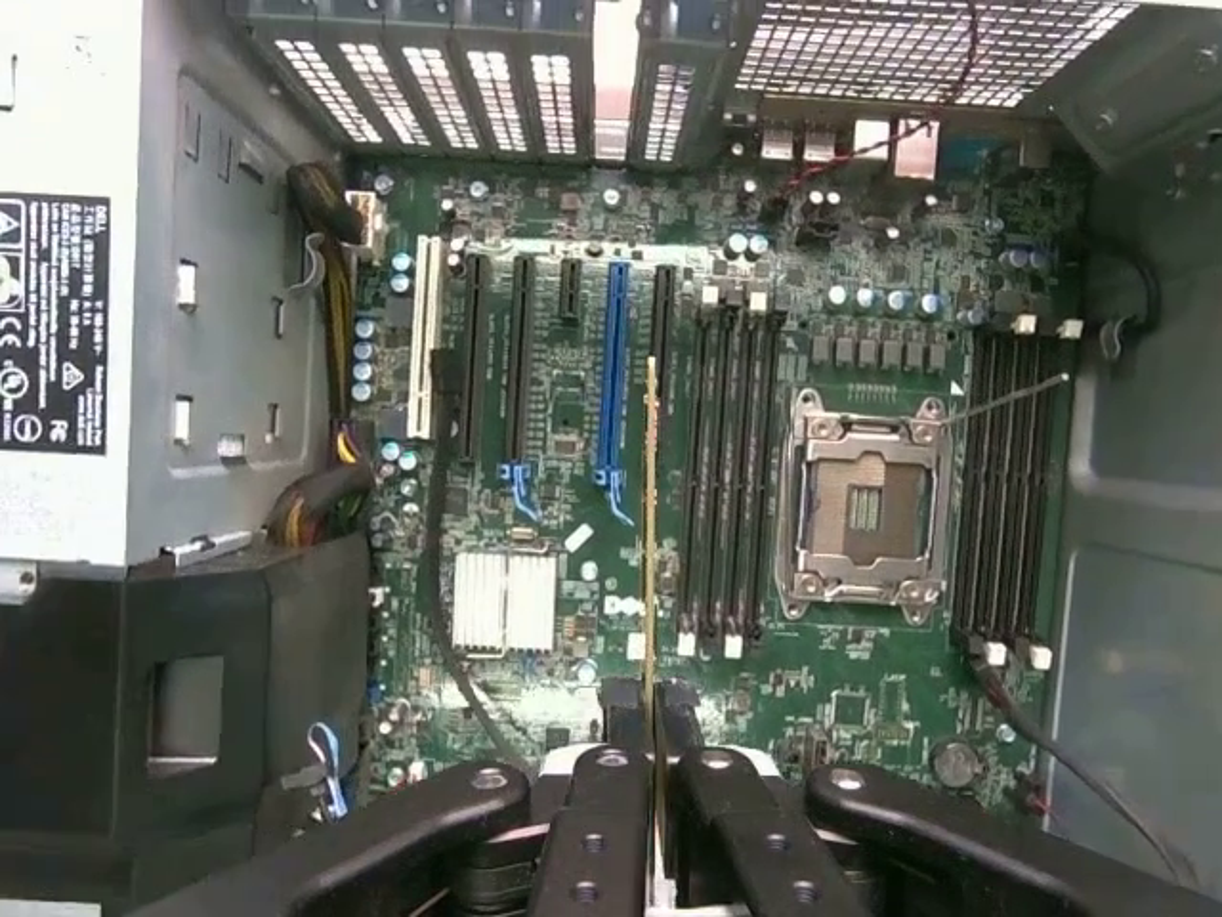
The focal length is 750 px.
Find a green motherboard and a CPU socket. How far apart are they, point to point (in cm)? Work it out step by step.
Green motherboard: at (829, 306), depth ≈ 33.3 cm
CPU socket: at (863, 478), depth ≈ 33.6 cm
Offset across the image ≈ 7.8 cm
Depth offset = 33.6 - 33.3 = 0.3 cm
Distance = √(offset across the image² + depth offset²) = √(7.8² + 0.3²) = 7.8 cm
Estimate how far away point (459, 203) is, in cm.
33.2
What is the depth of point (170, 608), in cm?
20.0
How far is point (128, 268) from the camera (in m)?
0.189
